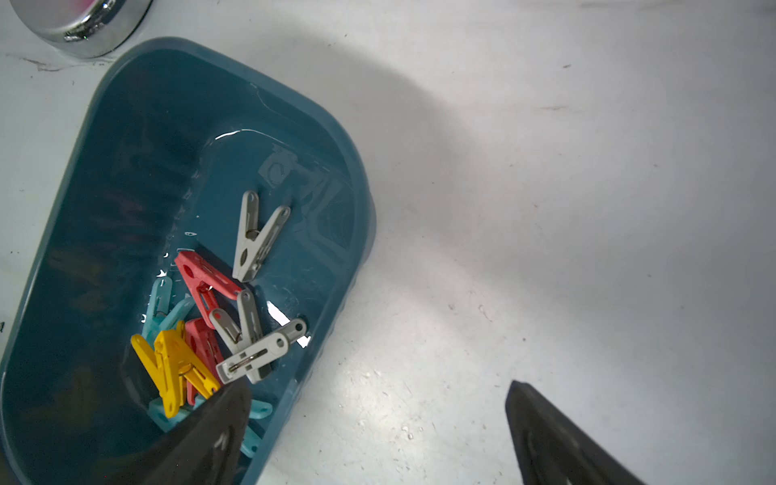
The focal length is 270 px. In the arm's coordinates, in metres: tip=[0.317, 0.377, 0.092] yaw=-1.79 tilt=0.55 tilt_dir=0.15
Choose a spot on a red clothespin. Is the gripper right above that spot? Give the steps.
Red clothespin: pixel (203, 278)
Spot straight below the gripper: (406, 336)
Offset right in the picture ≈ -0.143 m
Offset up in the picture ≈ 0.030 m
Picture right, in the arm's axes = (cos(yaw), sin(yaw)) = (cos(-1.79), sin(-1.79)) = (-0.217, -0.976)
Picture up, in the arm's axes = (-sin(yaw), cos(yaw)) = (0.976, -0.217)
Move = offset right × picture right + offset up × picture up = -0.143 × (-0.217, -0.976) + 0.030 × (0.976, -0.217) = (0.060, 0.133) m
New position = tip + move = (0.317, 0.377) + (0.060, 0.133) = (0.377, 0.510) m
Length of the move = √(0.060² + 0.133²) = 0.146 m
Lined up (within 0.02 m)? 0.146 ≥ 0.02, so no
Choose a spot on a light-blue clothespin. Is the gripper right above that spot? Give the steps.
Light-blue clothespin: pixel (160, 320)
Spot straight below the gripper: (406, 336)
Offset right in the picture ≈ -0.186 m
Offset up in the picture ≈ -0.002 m
Picture right, in the arm's axes = (cos(yaw), sin(yaw)) = (cos(-1.79), sin(-1.79)) = (-0.217, -0.976)
Picture up, in the arm's axes = (-sin(yaw), cos(yaw)) = (0.976, -0.217)
Move = offset right × picture right + offset up × picture up = -0.186 × (-0.217, -0.976) + (-0.002) × (0.976, -0.217) = (0.038, 0.182) m
New position = tip + move = (0.317, 0.377) + (0.038, 0.182) = (0.355, 0.559) m
Length of the move = √(0.038² + 0.182²) = 0.186 m
Lined up (within 0.02 m)? 0.186 ≥ 0.02, so no
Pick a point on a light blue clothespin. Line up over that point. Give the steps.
Light blue clothespin: pixel (260, 408)
Spot straight below the gripper: (406, 336)
Offset right in the picture ≈ -0.103 m
Offset up in the picture ≈ -0.054 m
Picture right, in the arm's axes = (cos(yaw), sin(yaw)) = (cos(-1.79), sin(-1.79)) = (-0.217, -0.976)
Picture up, in the arm's axes = (-sin(yaw), cos(yaw)) = (0.976, -0.217)
Move = offset right × picture right + offset up × picture up = -0.103 × (-0.217, -0.976) + (-0.054) × (0.976, -0.217) = (-0.030, 0.112) m
New position = tip + move = (0.317, 0.377) + (-0.030, 0.112) = (0.287, 0.489) m
Length of the move = √((-0.030)² + 0.112²) = 0.116 m
Lined up already (within 0.02 m)? 0.116 ≥ 0.02, so no
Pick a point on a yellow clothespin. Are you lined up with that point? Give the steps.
Yellow clothespin: pixel (171, 362)
Spot straight below the gripper: (406, 336)
Offset right in the picture ≈ -0.161 m
Offset up in the picture ≈ -0.024 m
Picture right, in the arm's axes = (cos(yaw), sin(yaw)) = (cos(-1.79), sin(-1.79)) = (-0.217, -0.976)
Picture up, in the arm's axes = (-sin(yaw), cos(yaw)) = (0.976, -0.217)
Move = offset right × picture right + offset up × picture up = -0.161 × (-0.217, -0.976) + (-0.024) × (0.976, -0.217) = (0.012, 0.162) m
New position = tip + move = (0.317, 0.377) + (0.012, 0.162) = (0.329, 0.539) m
Length of the move = √(0.012² + 0.162²) = 0.162 m
Lined up (within 0.02 m)? 0.162 ≥ 0.02, so no
